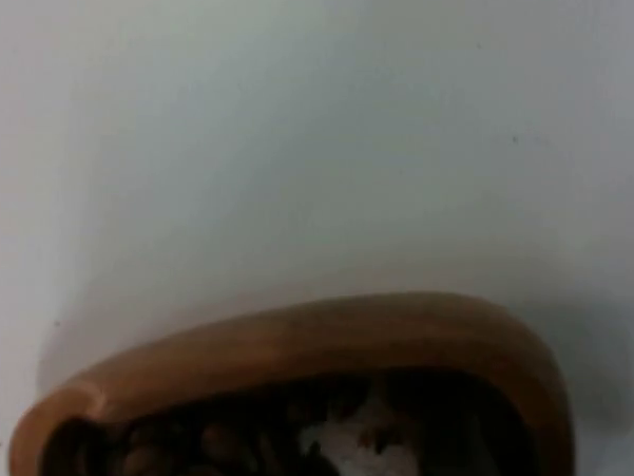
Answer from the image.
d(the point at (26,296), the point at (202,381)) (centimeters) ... 4
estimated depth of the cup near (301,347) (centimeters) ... 10
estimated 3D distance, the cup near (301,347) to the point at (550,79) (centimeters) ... 7
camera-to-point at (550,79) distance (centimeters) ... 12
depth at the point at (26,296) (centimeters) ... 12
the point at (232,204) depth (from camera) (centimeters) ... 12
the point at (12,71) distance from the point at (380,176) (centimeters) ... 7
